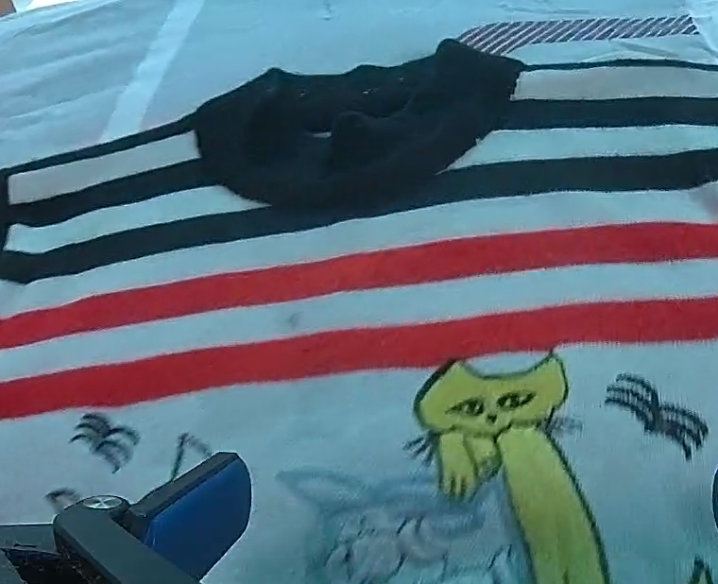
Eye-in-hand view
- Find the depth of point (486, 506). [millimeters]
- Around 198 millimeters.
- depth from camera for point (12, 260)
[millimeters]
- Around 321 millimeters.
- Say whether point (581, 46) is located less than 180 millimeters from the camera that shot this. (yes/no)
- No.
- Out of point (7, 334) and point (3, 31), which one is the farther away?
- Point (3, 31).
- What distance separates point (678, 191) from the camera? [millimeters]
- Around 256 millimeters.
